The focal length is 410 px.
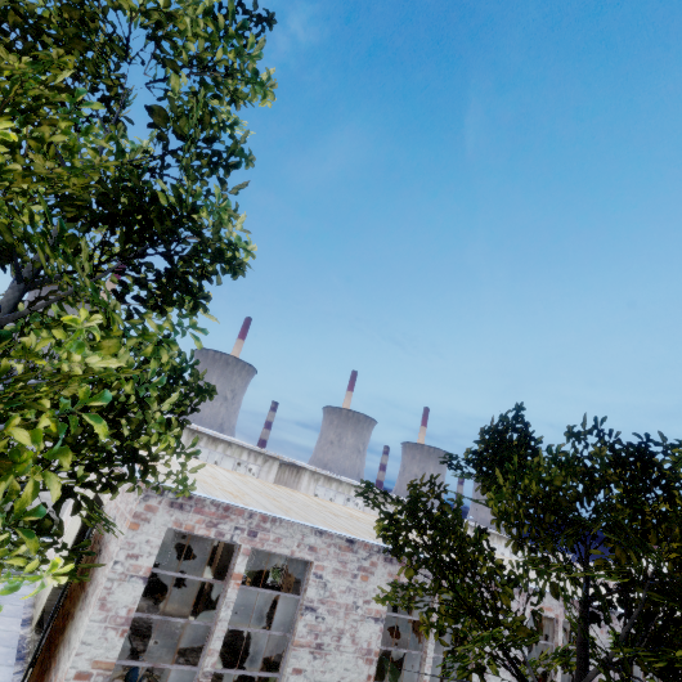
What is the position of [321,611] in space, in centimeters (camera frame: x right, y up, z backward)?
(-52, -643, -1000)

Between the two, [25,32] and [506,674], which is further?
[506,674]

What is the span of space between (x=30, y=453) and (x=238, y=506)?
283 inches

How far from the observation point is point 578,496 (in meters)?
6.72

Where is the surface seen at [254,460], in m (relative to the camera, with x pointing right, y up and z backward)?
(-7.02, -9.39, -32.58)

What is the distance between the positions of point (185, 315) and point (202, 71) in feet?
11.1

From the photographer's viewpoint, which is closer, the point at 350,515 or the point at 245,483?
the point at 245,483

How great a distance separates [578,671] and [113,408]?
8.27 m

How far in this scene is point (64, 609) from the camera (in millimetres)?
9327

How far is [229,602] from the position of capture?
8813mm

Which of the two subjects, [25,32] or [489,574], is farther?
[489,574]

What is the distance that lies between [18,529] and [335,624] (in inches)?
356

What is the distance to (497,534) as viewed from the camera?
47.6m

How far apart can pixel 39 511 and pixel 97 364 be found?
5.47 ft

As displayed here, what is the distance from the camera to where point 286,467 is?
37806 mm

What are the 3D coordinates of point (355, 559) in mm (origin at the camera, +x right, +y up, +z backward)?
(328, -5579, -10788)

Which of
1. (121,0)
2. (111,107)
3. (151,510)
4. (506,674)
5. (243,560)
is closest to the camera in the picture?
(121,0)

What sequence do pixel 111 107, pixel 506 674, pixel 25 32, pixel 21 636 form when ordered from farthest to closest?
pixel 506 674 → pixel 21 636 → pixel 111 107 → pixel 25 32

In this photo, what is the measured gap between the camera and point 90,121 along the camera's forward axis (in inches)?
212

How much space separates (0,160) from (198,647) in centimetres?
1631

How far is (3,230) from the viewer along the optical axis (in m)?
3.76

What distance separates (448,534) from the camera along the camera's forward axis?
7.30m

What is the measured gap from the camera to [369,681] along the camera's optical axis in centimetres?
1046
